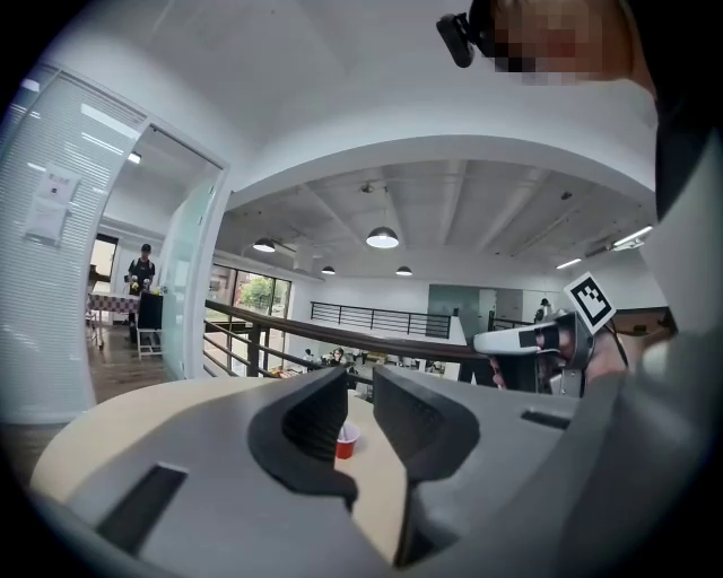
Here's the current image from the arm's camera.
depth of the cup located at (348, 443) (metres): 0.30
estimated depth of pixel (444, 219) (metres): 4.22
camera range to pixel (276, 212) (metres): 3.90
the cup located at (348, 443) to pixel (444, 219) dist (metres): 5.05
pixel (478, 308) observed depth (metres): 5.60
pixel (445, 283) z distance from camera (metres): 5.92
